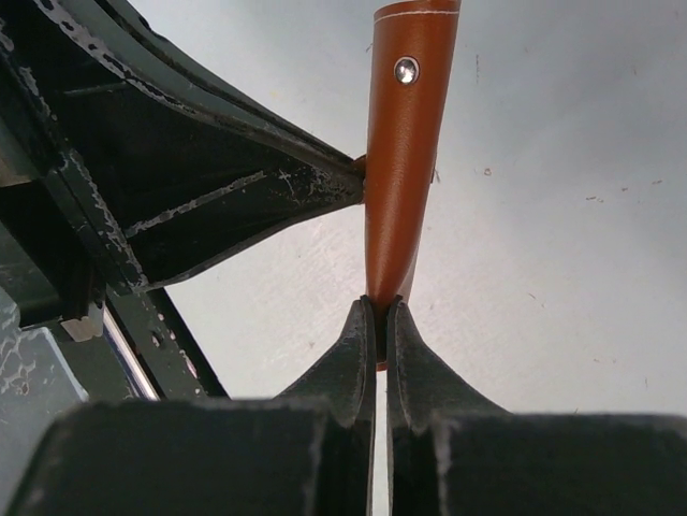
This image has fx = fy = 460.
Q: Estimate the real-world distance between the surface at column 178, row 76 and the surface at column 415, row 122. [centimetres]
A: 6.4 centimetres.
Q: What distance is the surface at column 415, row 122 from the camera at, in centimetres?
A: 11.5 centimetres.
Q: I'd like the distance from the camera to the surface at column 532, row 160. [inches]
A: 9.6 inches.
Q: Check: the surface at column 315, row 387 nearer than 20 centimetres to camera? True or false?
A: True.
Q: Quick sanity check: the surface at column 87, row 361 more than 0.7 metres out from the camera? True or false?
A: False.
